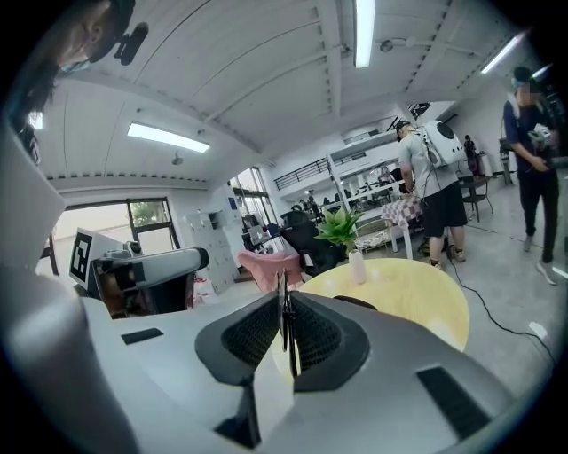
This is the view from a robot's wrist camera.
is the camera less than 0.9 m away from the spot at pixel (201, 301)
Yes or no? no
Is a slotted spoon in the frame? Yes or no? no
Find the potted plant and give the pixel. (342, 231)
How much distance separates the camera from the spot at pixel (254, 218)? 4.97 m, roughly.
